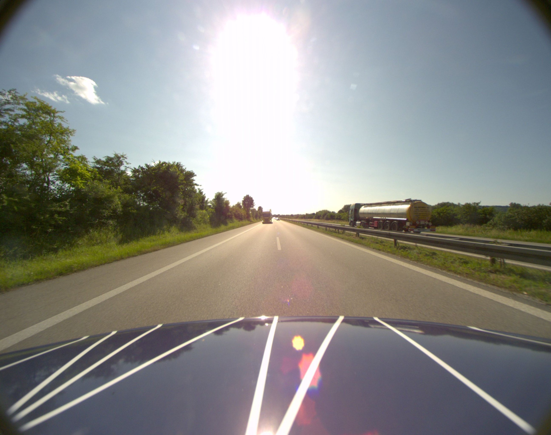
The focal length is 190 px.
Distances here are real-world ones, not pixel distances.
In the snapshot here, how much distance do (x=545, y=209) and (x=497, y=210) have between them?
7.06 m

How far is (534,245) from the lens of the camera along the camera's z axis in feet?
39.4

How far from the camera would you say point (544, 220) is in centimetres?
1891

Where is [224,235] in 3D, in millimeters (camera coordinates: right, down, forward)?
(-5084, 1523, 18900)

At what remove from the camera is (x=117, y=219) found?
13524mm

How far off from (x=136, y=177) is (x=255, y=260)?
21390 mm

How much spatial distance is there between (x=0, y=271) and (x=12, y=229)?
2.33 meters

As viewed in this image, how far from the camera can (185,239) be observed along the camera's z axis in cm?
1426

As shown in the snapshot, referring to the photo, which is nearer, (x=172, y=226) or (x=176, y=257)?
(x=176, y=257)

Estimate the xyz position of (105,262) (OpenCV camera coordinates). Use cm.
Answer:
(-670, 167, 758)

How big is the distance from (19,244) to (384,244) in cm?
1633

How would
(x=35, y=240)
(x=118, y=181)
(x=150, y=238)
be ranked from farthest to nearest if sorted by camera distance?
(x=118, y=181) → (x=150, y=238) → (x=35, y=240)

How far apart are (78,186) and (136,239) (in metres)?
4.87

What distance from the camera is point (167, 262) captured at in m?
7.59

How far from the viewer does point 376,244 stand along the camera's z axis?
34.0 feet

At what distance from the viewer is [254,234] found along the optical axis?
19.2 meters

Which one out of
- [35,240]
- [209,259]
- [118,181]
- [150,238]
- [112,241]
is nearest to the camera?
[209,259]

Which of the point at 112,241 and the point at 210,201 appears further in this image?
the point at 210,201

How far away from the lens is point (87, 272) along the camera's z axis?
6395 millimetres

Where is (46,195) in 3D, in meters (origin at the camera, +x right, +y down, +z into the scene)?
(-11.34, -1.22, 9.55)

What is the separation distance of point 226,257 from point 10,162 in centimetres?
1420

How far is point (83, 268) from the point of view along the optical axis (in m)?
6.50

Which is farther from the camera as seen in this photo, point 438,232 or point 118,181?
point 118,181
